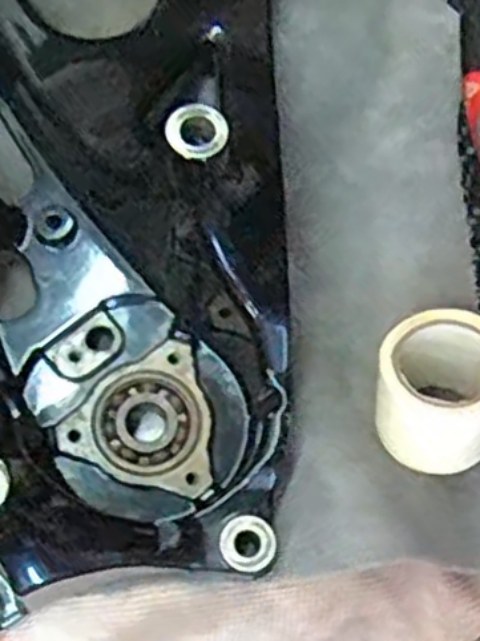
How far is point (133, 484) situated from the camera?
0.376 metres

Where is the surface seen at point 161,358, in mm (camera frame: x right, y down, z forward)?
(-35, 18, 396)

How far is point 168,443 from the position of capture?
385 millimetres

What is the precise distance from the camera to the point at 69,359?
0.392 meters

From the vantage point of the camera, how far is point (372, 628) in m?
0.395

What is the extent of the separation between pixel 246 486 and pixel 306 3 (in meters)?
0.242

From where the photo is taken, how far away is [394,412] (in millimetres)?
377

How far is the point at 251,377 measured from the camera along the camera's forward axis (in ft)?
1.284

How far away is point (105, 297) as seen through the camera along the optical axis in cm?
40.0

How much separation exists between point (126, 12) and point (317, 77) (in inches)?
3.82

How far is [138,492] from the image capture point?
14.65 inches

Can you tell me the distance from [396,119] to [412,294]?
9.0 cm

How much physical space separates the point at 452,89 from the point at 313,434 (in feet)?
0.572

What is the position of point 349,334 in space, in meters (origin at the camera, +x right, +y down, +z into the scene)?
(0.050, 0.007, 0.413)

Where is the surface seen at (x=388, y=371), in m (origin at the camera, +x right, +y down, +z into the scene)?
(0.060, 0.022, 0.365)

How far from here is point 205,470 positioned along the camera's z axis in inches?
14.92
